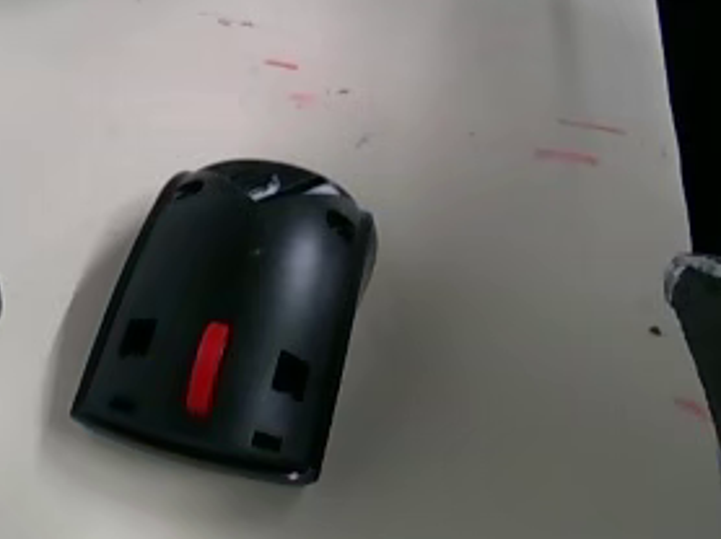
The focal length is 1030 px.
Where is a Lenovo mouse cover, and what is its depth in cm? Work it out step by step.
Position in the image: (219, 356)
Edges: (121, 277), (345, 341)
Size in the image = √((345 − 121)² + (341 − 277)²) = 233 px
Real size ≈ 5.7 cm
Distance = focal length × real size / size in the image = 1030 × 5.7 / 233 = 25.2 cm
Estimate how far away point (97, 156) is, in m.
0.320
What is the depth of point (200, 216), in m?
0.259
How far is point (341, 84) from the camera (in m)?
0.355
